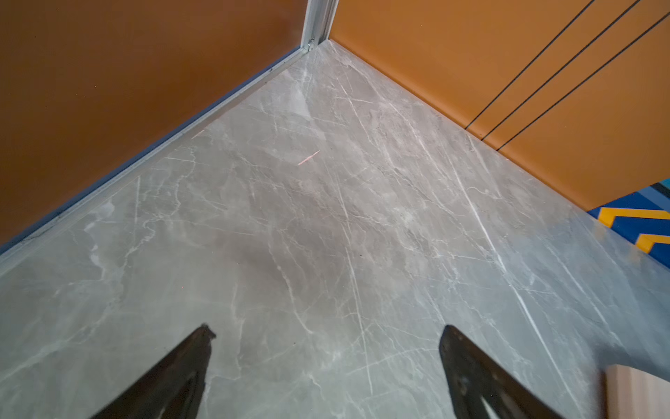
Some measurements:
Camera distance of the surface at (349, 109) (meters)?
0.349 meters
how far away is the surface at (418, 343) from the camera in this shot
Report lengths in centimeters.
21.8 centimeters
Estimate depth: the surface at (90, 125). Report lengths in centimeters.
18.2 centimeters
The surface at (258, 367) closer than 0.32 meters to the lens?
Yes
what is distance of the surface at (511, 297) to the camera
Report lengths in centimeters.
27.6 centimeters
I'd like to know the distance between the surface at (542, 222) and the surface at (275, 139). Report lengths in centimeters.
41.4 centimeters
